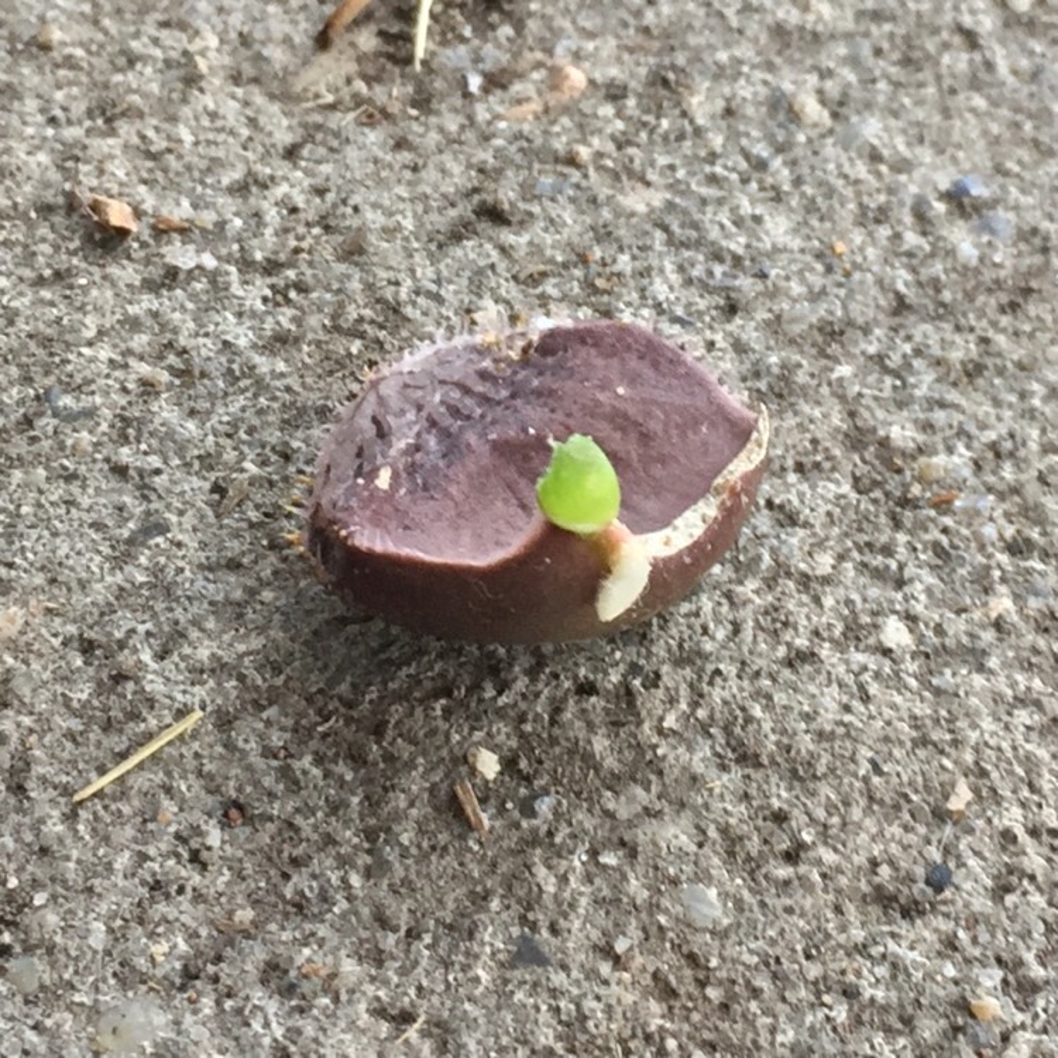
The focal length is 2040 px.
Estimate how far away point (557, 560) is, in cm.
7.1
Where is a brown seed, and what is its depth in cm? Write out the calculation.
Pixel: (493, 470)
Edge pixels: (311, 525), (763, 445)
Size in the image = √((763 − 311)² + (525 − 445)²) = 459 px
Real size ≈ 1.7 cm
Depth = focal length × real size / size in the image = 2040 × 1.7 / 459 = 7.6 cm
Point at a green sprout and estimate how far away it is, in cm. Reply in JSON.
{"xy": [579, 487], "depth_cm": 6.9}
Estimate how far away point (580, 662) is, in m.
0.083
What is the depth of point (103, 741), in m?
0.079
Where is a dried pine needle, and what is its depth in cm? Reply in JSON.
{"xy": [140, 755], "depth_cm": 7.9}
